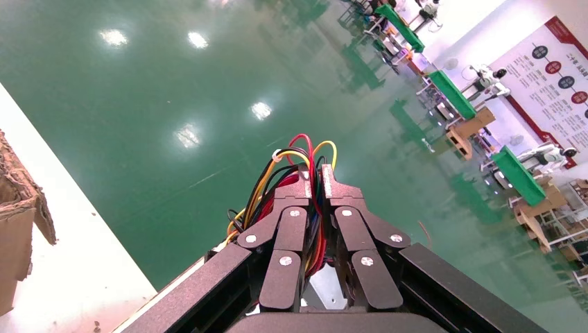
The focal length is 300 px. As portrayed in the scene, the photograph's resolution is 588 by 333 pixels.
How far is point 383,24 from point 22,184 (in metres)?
5.730

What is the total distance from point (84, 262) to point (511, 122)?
6.100m

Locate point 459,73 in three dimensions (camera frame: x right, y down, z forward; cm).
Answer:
(281.0, -164.8, 516.0)

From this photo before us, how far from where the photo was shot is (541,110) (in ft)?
16.070

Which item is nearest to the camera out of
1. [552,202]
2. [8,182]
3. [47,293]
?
[8,182]

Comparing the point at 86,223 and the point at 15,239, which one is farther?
the point at 86,223

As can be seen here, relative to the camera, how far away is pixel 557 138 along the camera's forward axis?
15.948 feet

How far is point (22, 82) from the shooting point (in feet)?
3.966

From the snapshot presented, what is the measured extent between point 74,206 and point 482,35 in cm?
596.6

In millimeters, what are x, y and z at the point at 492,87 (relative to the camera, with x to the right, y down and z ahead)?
(3173, -1334, 4833)

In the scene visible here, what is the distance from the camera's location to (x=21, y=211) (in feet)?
0.686

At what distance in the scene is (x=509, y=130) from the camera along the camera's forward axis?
506.8 cm

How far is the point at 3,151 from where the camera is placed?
0.723 feet

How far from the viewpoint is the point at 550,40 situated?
15.010 feet

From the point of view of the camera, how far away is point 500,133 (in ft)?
16.879

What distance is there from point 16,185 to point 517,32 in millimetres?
6139

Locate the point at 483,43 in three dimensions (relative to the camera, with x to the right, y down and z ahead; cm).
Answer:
(306.7, -206.4, 489.1)

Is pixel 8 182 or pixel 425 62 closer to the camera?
pixel 8 182

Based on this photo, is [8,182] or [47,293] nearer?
[8,182]

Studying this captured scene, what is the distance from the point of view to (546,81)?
15.629ft

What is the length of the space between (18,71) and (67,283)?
4.203 ft

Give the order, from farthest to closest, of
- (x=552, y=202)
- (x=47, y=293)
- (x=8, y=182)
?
(x=552, y=202), (x=47, y=293), (x=8, y=182)

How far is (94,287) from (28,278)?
77 mm
